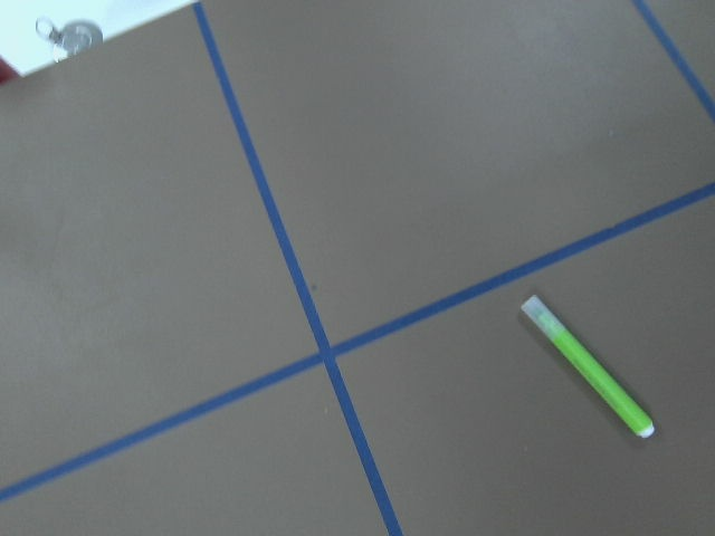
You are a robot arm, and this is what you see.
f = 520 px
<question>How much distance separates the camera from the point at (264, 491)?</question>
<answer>Roughly 426mm</answer>
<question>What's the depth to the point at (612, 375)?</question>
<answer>Roughly 421mm</answer>
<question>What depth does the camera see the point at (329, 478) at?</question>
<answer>Roughly 423mm</answer>
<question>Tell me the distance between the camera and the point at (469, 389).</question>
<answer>Roughly 430mm</answer>
